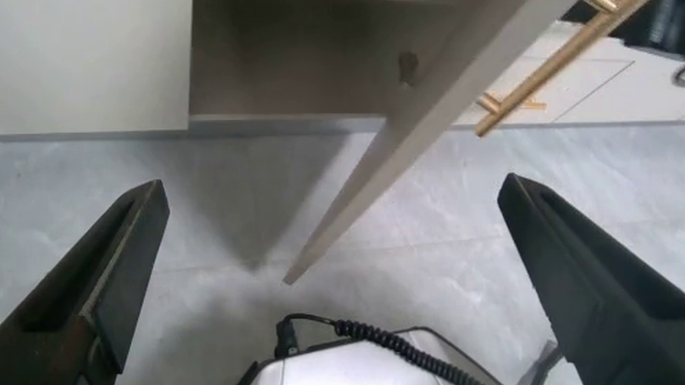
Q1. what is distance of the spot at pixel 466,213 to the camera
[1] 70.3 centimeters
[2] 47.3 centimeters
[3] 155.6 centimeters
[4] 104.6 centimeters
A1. [4] 104.6 centimeters

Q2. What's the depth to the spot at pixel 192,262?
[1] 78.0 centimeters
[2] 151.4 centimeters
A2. [1] 78.0 centimeters

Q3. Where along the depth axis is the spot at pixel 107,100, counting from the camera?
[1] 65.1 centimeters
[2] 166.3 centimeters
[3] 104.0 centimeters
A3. [1] 65.1 centimeters

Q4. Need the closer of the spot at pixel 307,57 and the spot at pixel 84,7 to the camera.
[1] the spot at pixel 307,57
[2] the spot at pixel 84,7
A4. [2] the spot at pixel 84,7

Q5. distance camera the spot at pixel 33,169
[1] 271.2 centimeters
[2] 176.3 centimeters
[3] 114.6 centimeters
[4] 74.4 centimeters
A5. [4] 74.4 centimeters

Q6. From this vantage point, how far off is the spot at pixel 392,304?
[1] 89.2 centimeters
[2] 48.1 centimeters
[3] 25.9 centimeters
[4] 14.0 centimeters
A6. [1] 89.2 centimeters

